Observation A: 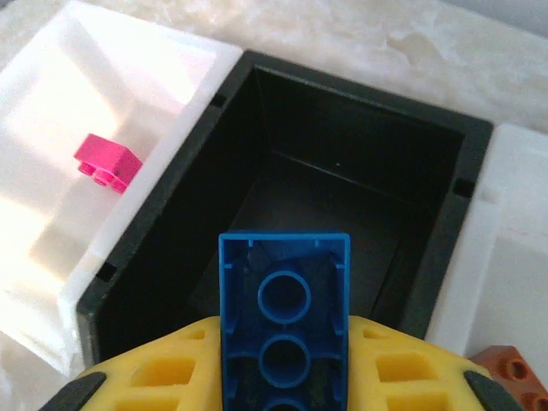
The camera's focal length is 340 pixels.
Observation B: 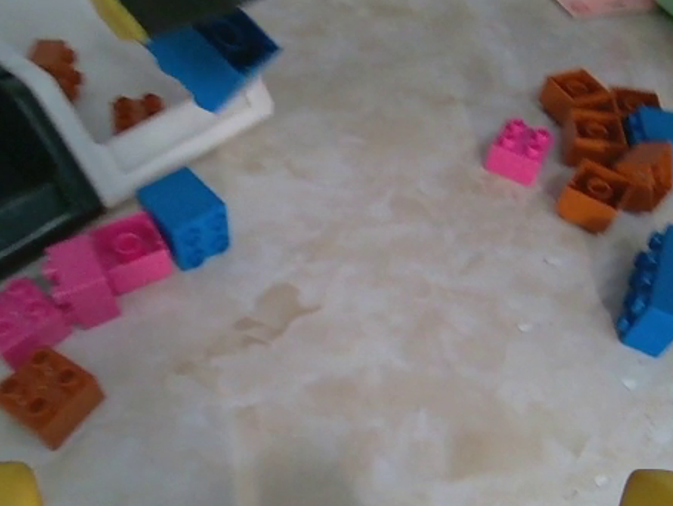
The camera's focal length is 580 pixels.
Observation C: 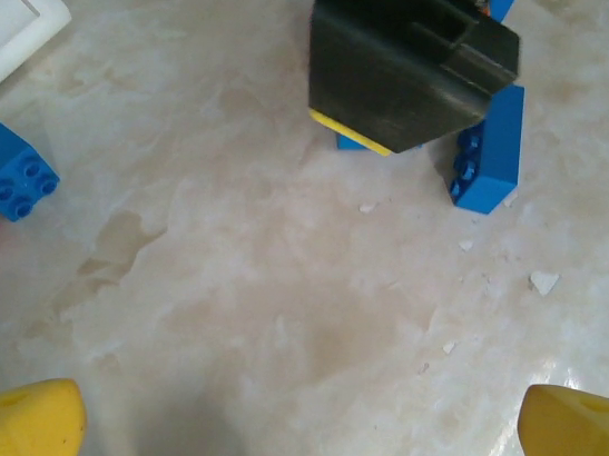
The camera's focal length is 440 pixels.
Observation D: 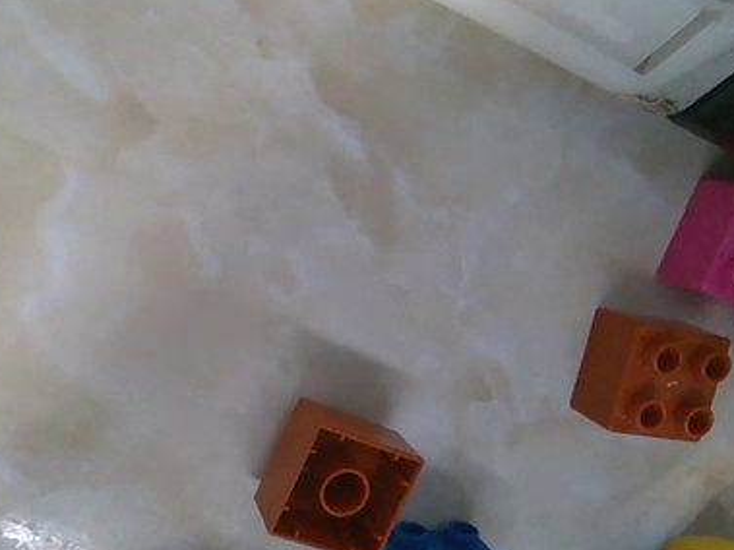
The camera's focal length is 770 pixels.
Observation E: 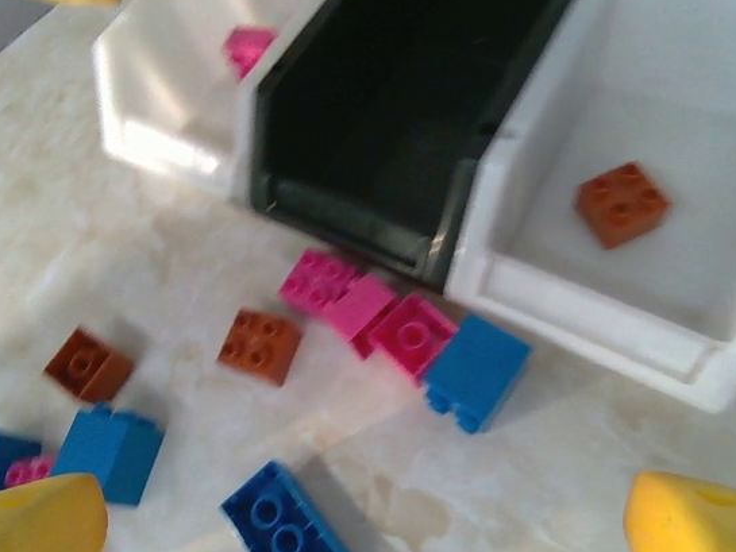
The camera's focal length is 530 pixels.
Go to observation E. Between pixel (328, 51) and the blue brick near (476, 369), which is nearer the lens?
Between the blue brick near (476, 369) and pixel (328, 51), the one closer to the camera is the blue brick near (476, 369).
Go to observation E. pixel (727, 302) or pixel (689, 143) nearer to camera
Comparing pixel (727, 302) with pixel (689, 143), the nearer to the camera is pixel (727, 302).
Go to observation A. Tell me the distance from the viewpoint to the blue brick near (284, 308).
The blue brick near (284, 308) lies at roughly 3.1 in from the camera.
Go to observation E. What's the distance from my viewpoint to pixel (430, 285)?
The camera is separated from pixel (430, 285) by 10.0 in.
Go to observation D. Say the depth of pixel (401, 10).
From the lens, pixel (401, 10) is about 7.8 in away.
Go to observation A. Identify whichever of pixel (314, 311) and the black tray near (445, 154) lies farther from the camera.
Between pixel (314, 311) and the black tray near (445, 154), the greater distance from the camera belongs to the black tray near (445, 154).
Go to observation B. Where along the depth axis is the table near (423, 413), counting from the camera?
The table near (423, 413) lies at roughly 10.4 in from the camera.
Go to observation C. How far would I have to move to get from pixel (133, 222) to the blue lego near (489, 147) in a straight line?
Going straight from pixel (133, 222) to the blue lego near (489, 147) covers 7.2 in.
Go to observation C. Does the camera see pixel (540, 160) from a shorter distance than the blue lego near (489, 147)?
nope
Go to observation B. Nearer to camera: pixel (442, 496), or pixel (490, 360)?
Depth-wise, of pixel (442, 496) and pixel (490, 360), the nearer is pixel (442, 496).
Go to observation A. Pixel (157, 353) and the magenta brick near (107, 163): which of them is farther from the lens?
Of the two, pixel (157, 353) and the magenta brick near (107, 163), the farther is the magenta brick near (107, 163).
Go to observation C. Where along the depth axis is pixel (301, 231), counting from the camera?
Measured from the camera, pixel (301, 231) is 8.9 in away.
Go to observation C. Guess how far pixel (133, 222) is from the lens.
Looking through the camera, pixel (133, 222) is about 8.7 in away.
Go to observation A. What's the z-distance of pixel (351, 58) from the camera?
The depth at pixel (351, 58) is 10.2 in.
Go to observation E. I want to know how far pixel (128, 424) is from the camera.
The distance from the camera to pixel (128, 424) is 9.8 in.
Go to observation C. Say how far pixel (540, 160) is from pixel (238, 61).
The direct distance between pixel (540, 160) and pixel (238, 61) works out to 7.4 in.
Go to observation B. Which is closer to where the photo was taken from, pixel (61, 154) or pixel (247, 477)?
Pixel (61, 154) and pixel (247, 477) differ in depth, and the closer of them is pixel (247, 477).
